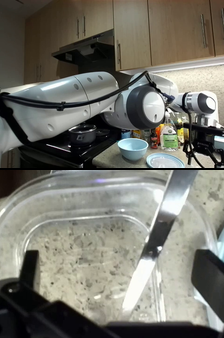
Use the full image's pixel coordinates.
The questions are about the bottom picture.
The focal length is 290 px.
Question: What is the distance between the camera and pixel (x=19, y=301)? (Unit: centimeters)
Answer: Roughly 10.5 cm from the viewpoint.

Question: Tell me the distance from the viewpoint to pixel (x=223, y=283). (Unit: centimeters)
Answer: Roughly 14.3 cm from the viewpoint.

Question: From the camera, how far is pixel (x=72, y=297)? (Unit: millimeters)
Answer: Depth: 210 mm.

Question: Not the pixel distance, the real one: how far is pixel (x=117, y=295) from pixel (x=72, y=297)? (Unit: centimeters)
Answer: Close to 3.3 cm.

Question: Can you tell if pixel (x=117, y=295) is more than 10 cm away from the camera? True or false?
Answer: True.

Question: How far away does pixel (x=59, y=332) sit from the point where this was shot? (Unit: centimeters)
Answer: About 8.5 cm from the camera.

